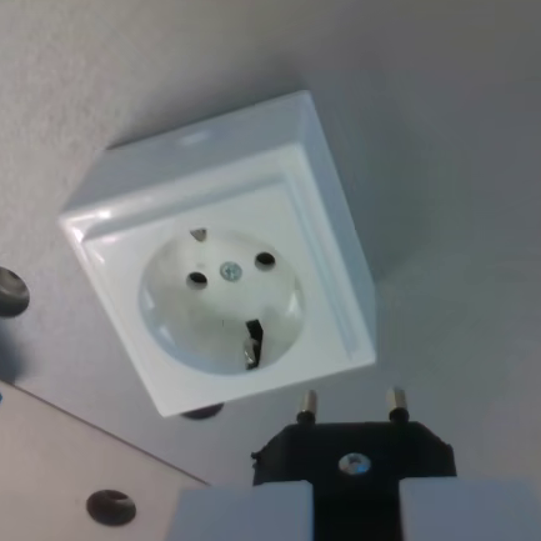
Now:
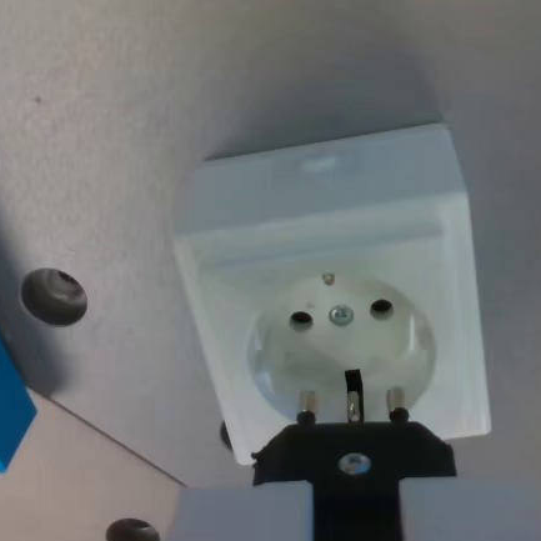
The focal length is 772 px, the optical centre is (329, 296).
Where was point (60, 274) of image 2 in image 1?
[6, 271]
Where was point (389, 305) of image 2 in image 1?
[271, 257]
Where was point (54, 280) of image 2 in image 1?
[3, 278]
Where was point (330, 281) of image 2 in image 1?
[201, 238]
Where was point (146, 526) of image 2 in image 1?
[124, 498]
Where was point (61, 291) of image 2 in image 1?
[11, 287]
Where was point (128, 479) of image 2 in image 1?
[96, 452]
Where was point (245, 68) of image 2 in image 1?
[124, 63]
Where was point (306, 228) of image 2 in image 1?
[168, 192]
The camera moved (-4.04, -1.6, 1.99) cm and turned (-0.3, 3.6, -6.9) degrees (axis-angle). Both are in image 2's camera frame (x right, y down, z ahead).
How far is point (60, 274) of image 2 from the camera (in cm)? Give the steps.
Same point in image 1: (6, 271)
Lens distortion: small
With the camera's turn undone = (6, 271) rotated by (0.3, -3.6, 6.9) degrees = (-47, 223)
Disparity in x = -47 - 60 = -107 px
Pixels from centre = -47 - 329 = -376 px
Depth = (focal length · move right - pixels from centre · move ahead) / disparity = (772 · (-4.04) - (-376) · 1.99) / (-107) = (-3118.88 - (-748.24)) / (-107) = -2370.64 / (-107) = 22.2 cm
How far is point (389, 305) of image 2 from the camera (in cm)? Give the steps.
Same point in image 1: (271, 257)
Lens distortion: small
With the camera's turn undone = (271, 257) rotated by (0.3, -3.6, 6.9) degrees = (227, 243)
Disparity in x = 227 - 389 = -162 px
Pixels from centre = 227 - 329 = -102 px
Depth = (focal length · move right - pixels from centre · move ahead) / disparity = (772 · (-4.04) - (-102) · 1.99) / (-162) = (-3118.88 - (-202.98)) / (-162) = -2915.9 / (-162) = 18.0 cm
